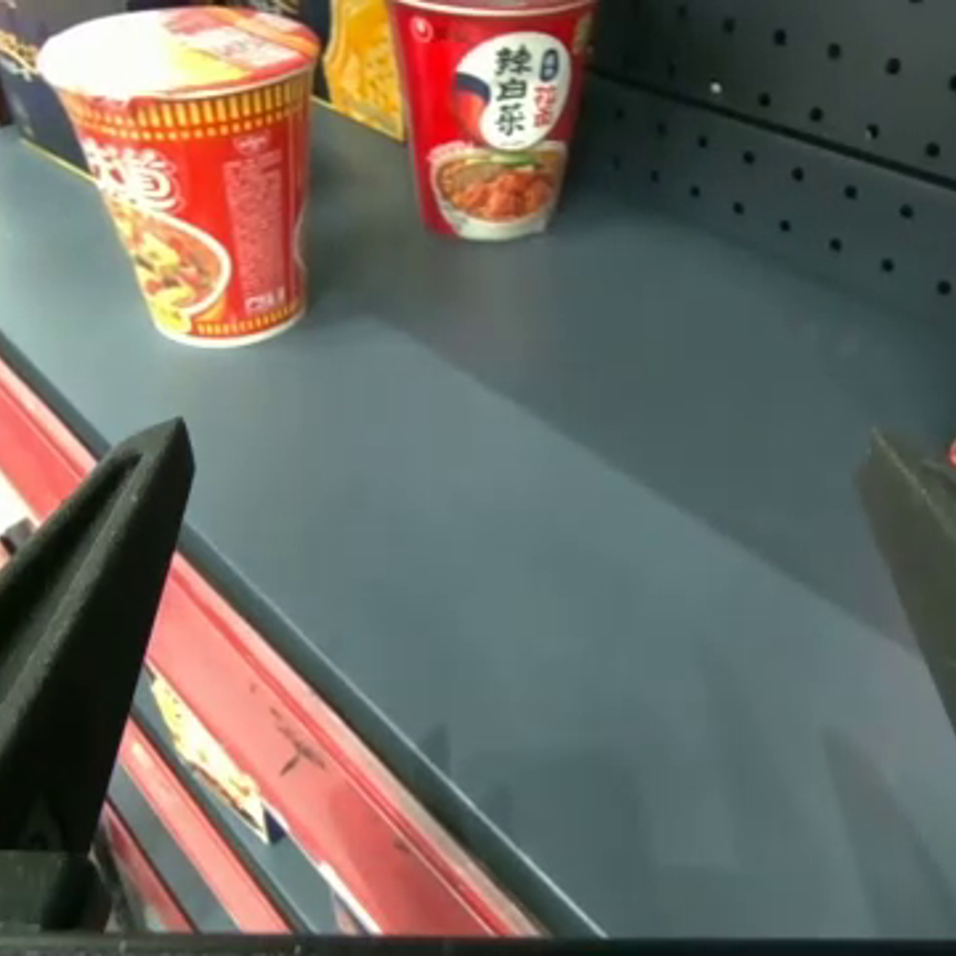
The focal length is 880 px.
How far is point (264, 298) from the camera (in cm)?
36.3
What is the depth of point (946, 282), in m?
0.375
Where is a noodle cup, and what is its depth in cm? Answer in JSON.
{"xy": [181, 83], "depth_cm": 29.5}
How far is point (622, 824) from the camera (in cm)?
22.5
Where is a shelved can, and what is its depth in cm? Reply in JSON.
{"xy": [492, 51], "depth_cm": 37.0}
